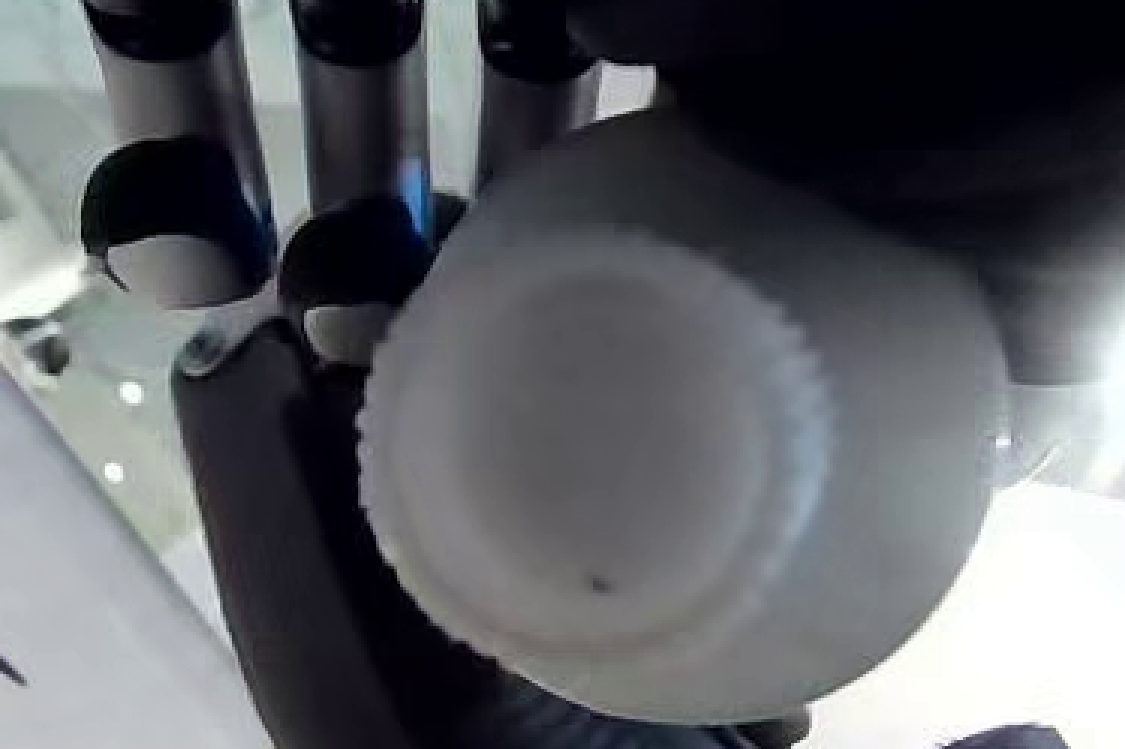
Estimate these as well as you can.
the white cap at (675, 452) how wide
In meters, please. That'd be about 0.040 meters.
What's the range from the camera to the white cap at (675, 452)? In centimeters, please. Estimated at 7.3 centimeters.
